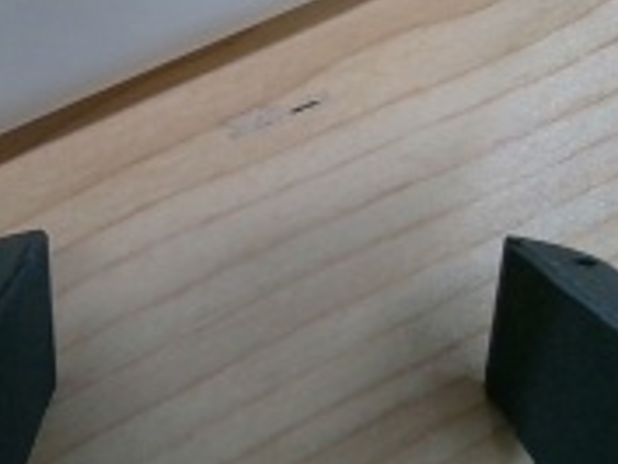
[INFO] estimated depth of pixel (165, 333): 0.11 m.
[INFO] farthest of pixel (96, 347) and pixel (207, 137): Pixel (207, 137).
[INFO] pixel (8, 5) depth: 0.10 m.
[INFO] line length pixel (207, 137) to pixel (8, 5): 0.04 m.
[INFO] nearer of pixel (305, 109) and pixel (92, 350): Pixel (92, 350).
[INFO] pixel (518, 225) depth: 0.13 m.
